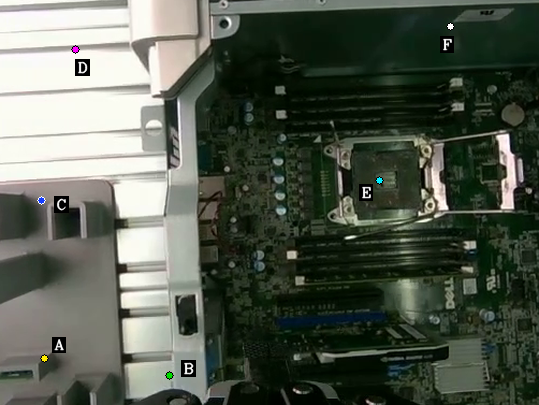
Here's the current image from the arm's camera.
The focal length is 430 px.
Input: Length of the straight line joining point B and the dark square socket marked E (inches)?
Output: 9.8
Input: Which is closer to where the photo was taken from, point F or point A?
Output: point F
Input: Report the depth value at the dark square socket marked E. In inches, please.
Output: 14.5
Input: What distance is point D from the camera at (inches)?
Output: 14.5
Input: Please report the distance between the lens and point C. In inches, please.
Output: 14.2
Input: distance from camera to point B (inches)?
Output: 14.7
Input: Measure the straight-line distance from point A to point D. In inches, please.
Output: 10.7
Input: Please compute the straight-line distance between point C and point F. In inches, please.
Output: 13.6
